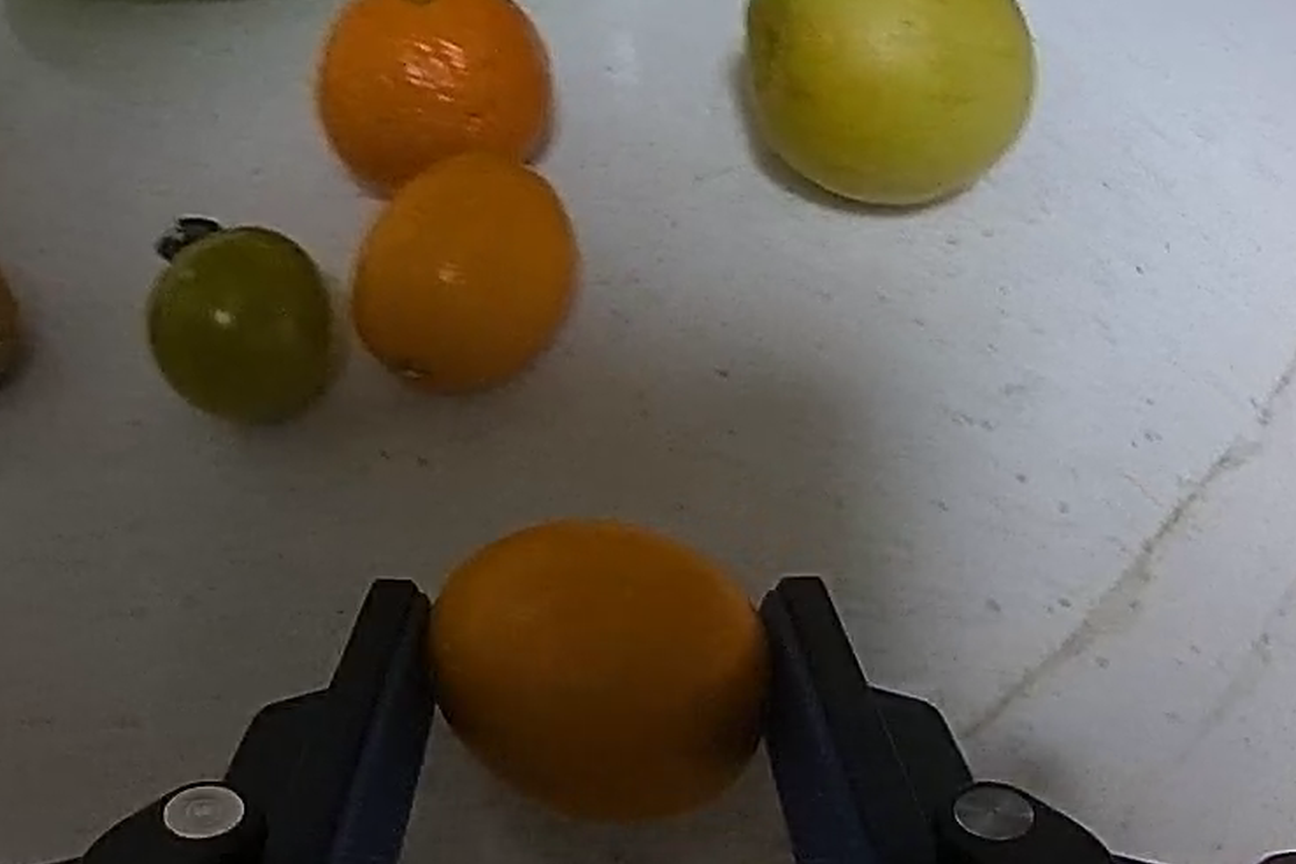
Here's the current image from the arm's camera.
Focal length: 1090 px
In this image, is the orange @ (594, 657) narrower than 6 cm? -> yes
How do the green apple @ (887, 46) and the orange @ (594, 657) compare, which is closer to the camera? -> orange
